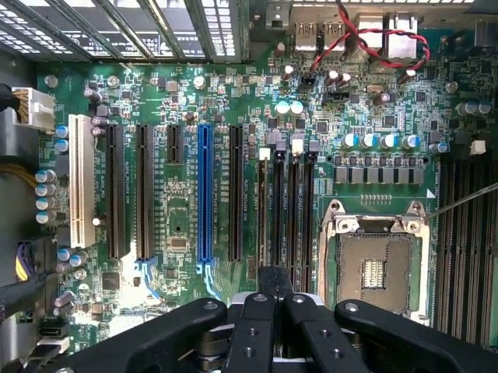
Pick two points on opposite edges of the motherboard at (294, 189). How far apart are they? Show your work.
Actual size ~ 30.1 cm
Opposite edges: (40, 193), (482, 187)
Size in pixels = sqrt((482 - 40)**2 + (193 - 187)**2) = 442 px
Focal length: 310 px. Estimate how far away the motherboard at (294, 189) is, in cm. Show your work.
Depth = focal length * actual size / size in pixels = 310 * 30.1 / 442 = 21.1 cm
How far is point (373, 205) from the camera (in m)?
0.212
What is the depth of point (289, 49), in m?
0.205
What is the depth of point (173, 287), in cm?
21.5
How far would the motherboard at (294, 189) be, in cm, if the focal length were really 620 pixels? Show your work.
Depth = focal length * actual size / size in pixels = 620 * 30.1 / 442 = 42.2 cm
